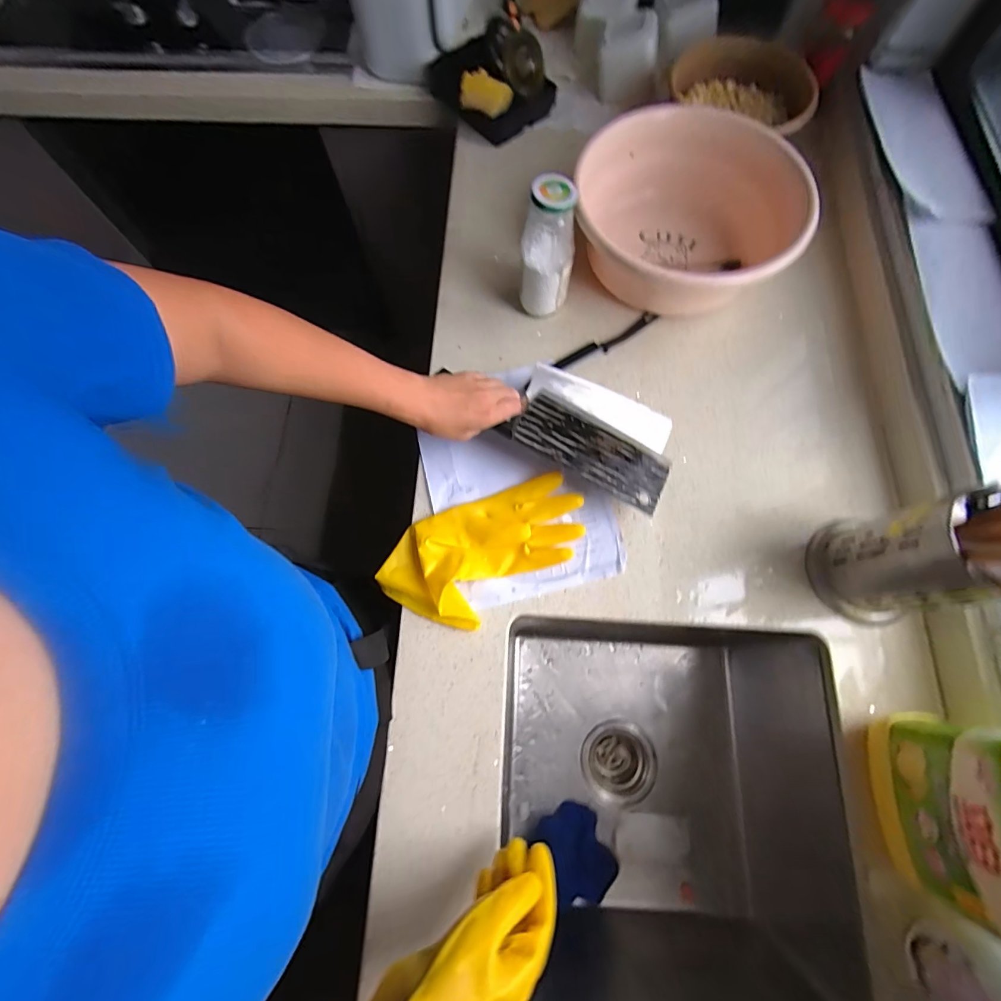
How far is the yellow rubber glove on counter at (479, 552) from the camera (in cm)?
51.8
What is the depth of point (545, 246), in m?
0.53
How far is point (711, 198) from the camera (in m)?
0.55
